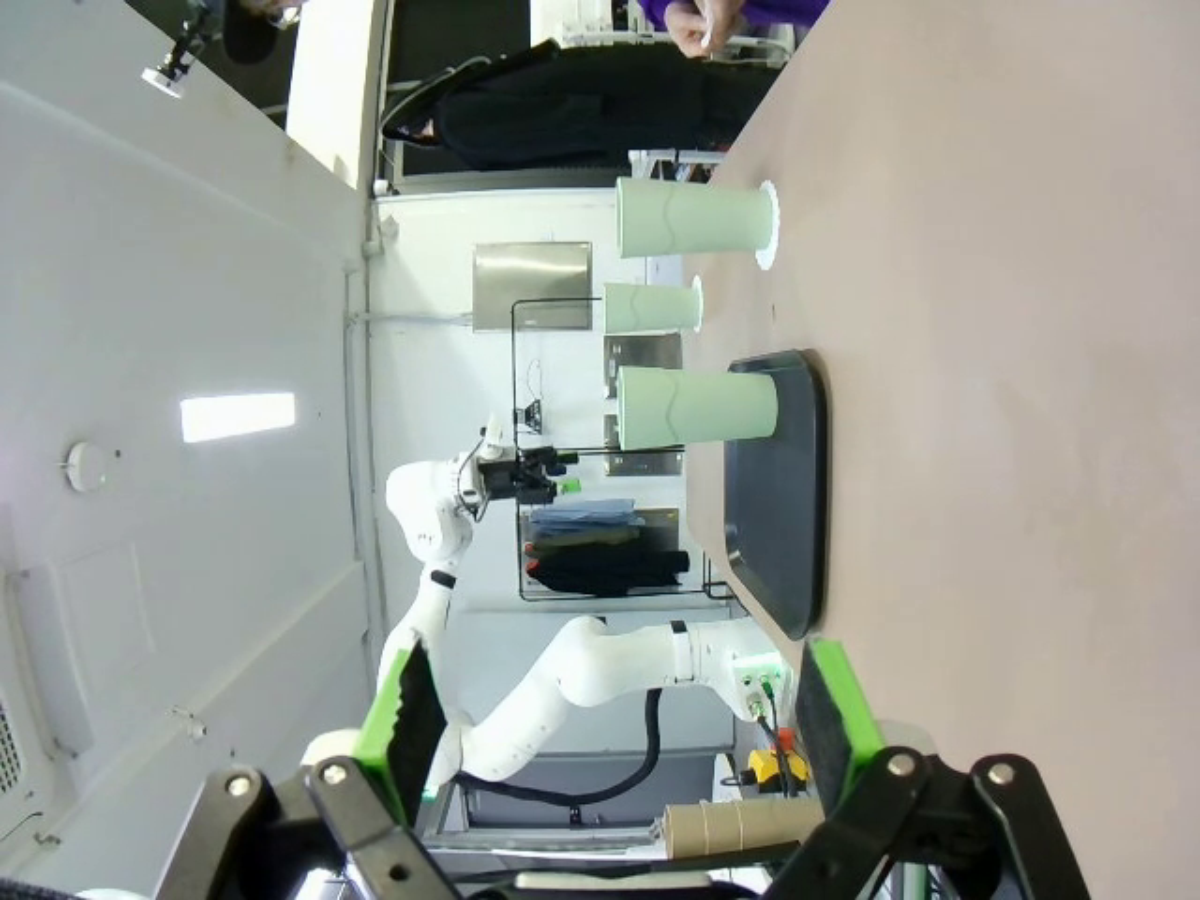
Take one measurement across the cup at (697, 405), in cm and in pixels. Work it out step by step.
True size ≈ 6.9 cm
Endpoints: (697, 372), (697, 441)
Size in pixels = 441 − 372 = 69 px
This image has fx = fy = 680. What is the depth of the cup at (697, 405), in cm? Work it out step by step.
Depth = focal length × true size / size in pixels = 680 × 6.9 / 69 = 68.0 cm
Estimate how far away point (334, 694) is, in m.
3.76
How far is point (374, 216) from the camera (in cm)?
418.7
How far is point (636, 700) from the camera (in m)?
4.56
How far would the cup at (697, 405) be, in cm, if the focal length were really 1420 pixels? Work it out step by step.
Depth = focal length × true size / size in pixels = 1420 × 6.9 / 69 = 142.0 cm
